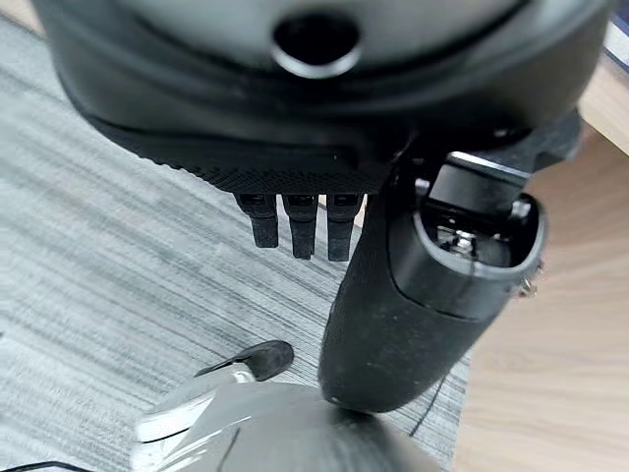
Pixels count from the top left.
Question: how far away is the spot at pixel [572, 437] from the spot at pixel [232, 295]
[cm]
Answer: I get 58.1 centimetres.

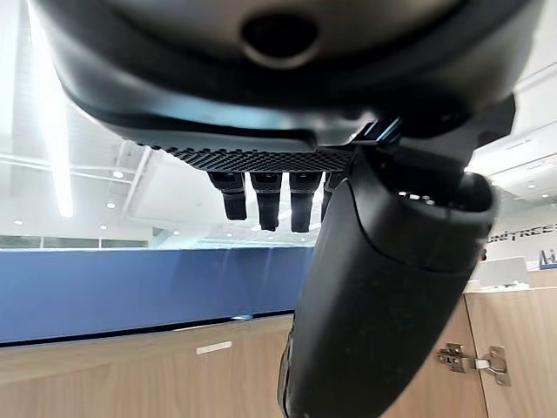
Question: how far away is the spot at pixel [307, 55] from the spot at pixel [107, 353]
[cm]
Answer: I get 20.0 centimetres.

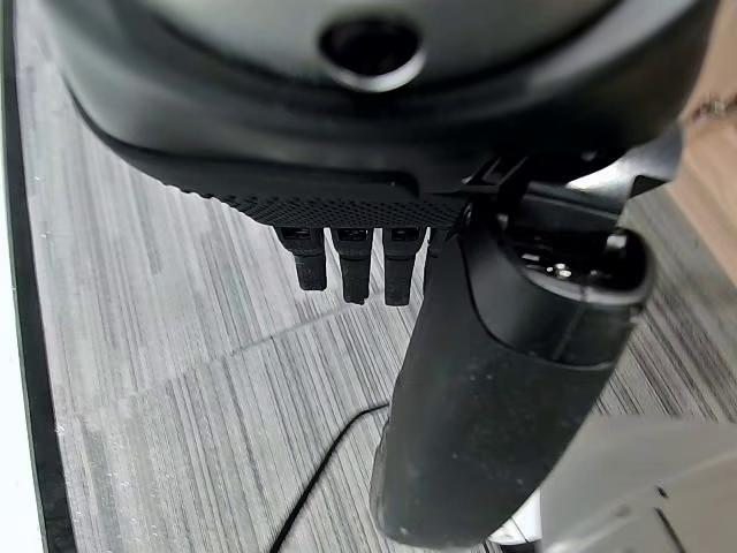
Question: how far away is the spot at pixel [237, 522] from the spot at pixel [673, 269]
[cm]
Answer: I get 84.0 centimetres.

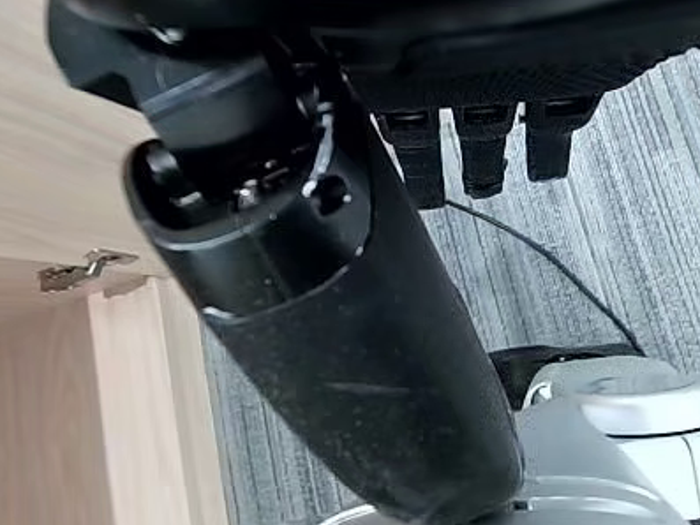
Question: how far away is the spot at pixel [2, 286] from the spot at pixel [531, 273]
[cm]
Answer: I get 57.0 centimetres.

